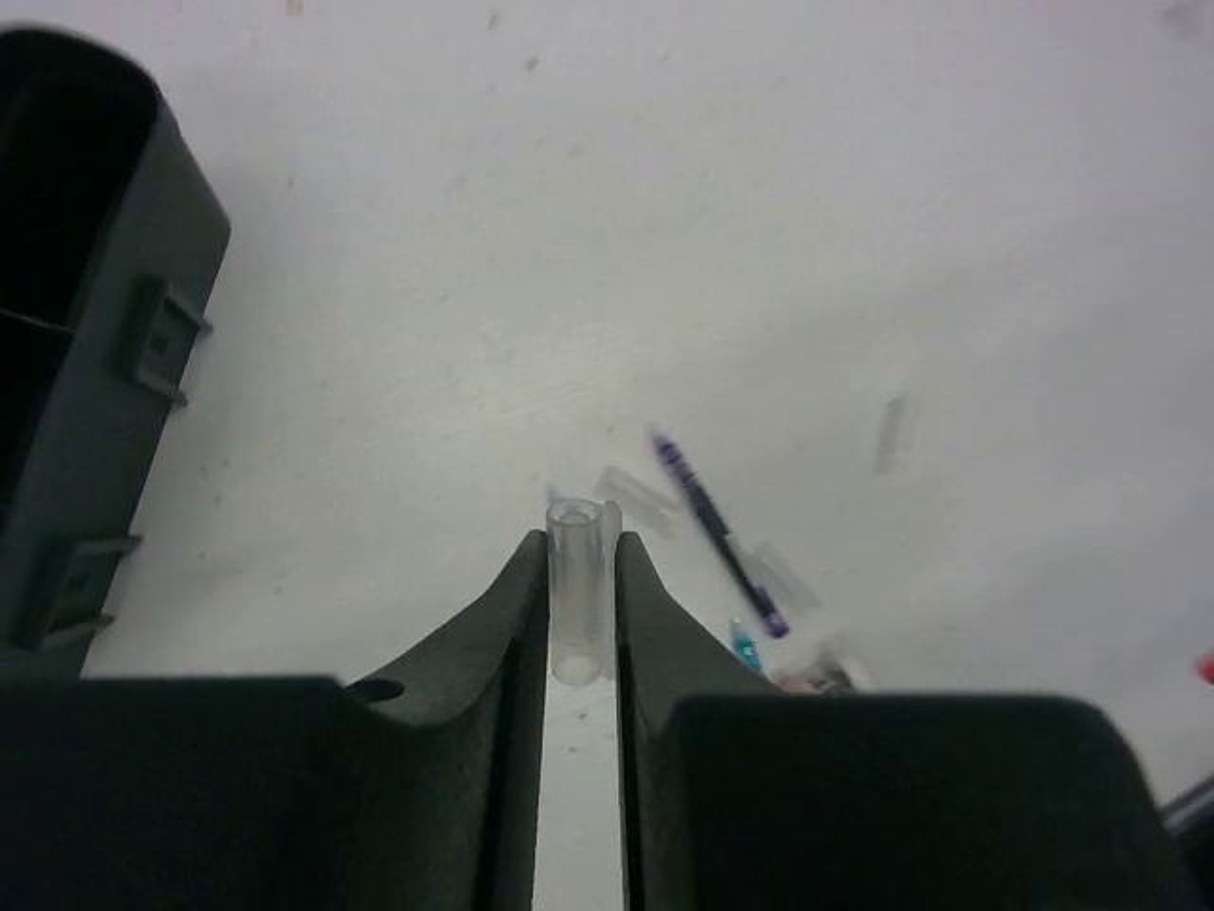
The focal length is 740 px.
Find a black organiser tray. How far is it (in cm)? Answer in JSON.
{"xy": [86, 323], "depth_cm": 21.2}
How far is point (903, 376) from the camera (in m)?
0.392
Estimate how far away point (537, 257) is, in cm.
34.6
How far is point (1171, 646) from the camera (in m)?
0.426
